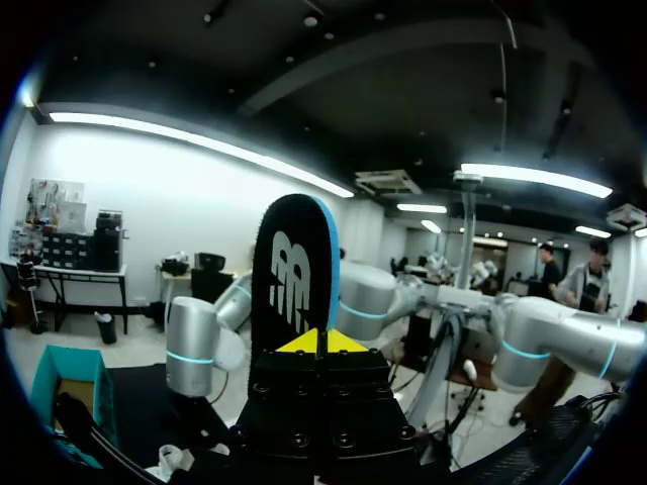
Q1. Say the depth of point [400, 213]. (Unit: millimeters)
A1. 6196 millimeters

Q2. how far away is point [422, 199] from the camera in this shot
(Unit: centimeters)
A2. 473.5 centimeters

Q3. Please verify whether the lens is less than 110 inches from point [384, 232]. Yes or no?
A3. no

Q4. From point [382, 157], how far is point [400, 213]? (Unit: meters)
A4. 2.844 meters

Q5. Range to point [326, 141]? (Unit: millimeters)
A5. 3840 millimeters

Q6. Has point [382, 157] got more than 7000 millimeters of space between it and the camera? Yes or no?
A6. no

